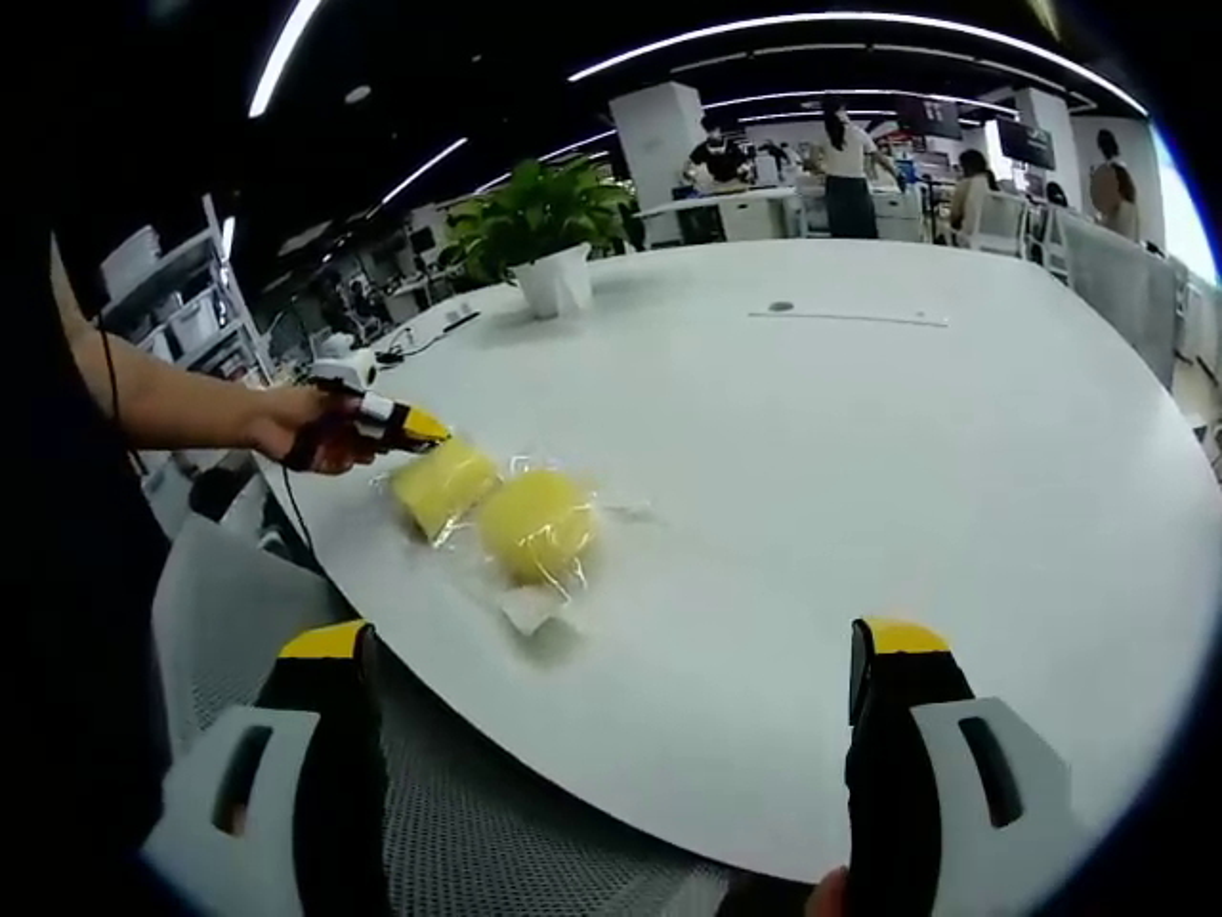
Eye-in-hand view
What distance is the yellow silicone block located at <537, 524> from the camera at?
25.1 centimeters
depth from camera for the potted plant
66.2 centimeters
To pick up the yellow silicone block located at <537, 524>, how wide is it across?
7.6 centimeters
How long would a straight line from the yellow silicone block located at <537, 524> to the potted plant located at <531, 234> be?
61.9 centimeters
